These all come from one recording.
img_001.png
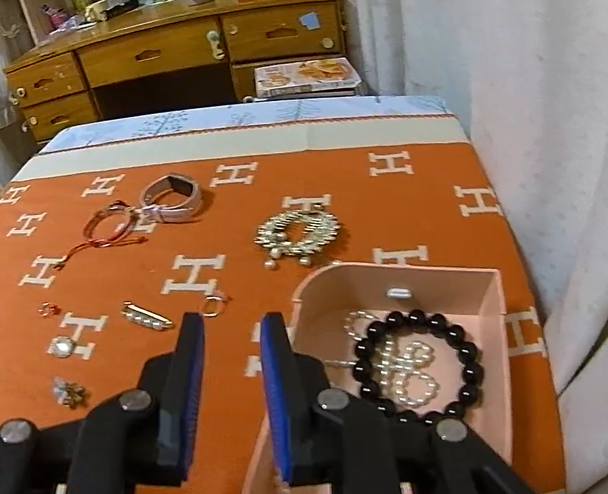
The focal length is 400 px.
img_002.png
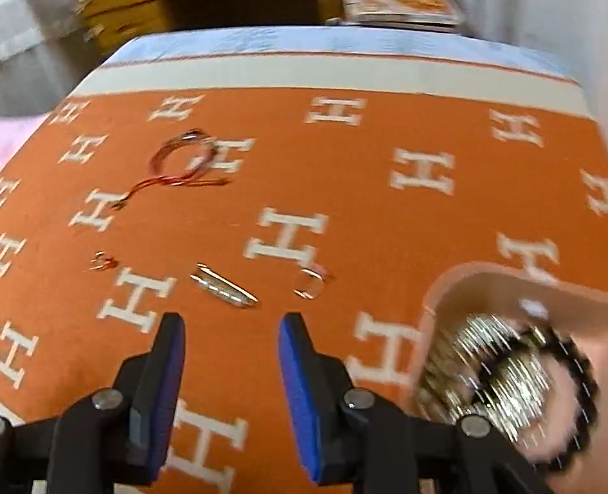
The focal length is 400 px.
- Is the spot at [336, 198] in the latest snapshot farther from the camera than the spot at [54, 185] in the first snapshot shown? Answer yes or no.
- no
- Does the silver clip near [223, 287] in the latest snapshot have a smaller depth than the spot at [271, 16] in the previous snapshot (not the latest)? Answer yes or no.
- yes
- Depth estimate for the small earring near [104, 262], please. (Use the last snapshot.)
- 27.6 cm
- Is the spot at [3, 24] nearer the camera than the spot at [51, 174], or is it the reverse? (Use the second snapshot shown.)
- the spot at [51, 174]
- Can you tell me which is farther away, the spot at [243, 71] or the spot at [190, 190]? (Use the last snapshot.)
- the spot at [243, 71]
